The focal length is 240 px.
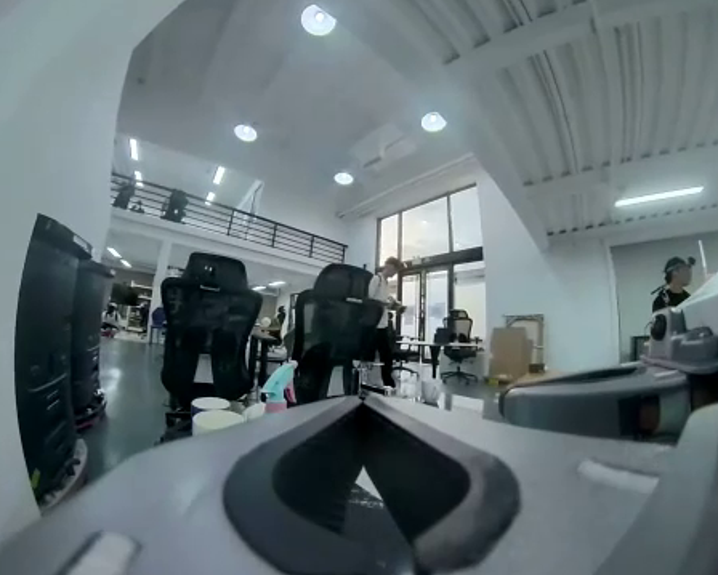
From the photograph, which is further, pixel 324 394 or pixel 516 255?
pixel 516 255

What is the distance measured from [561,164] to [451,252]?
3633 millimetres

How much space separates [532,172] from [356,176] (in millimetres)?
5083

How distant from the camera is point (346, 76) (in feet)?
11.406

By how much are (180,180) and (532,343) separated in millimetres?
8688

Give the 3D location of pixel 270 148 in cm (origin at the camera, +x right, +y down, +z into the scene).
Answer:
(-232.7, -361.7, 550.1)

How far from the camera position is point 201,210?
5305 millimetres

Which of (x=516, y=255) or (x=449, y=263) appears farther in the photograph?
(x=449, y=263)

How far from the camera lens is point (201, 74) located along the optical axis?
3243 millimetres

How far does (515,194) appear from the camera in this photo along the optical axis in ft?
7.832

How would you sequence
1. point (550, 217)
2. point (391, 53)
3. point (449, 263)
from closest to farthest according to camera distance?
point (391, 53) → point (550, 217) → point (449, 263)

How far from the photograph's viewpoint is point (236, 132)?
454.2 cm

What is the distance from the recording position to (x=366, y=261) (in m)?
7.140

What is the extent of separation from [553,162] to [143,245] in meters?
7.354

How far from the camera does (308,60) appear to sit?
10.348 feet

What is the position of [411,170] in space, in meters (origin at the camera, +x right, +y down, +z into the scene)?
(1.291, -2.890, 5.497)

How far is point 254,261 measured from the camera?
5665mm

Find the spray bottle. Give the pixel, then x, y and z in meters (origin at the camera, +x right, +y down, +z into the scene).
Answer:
[279,381], at (-0.117, 0.141, 0.338)
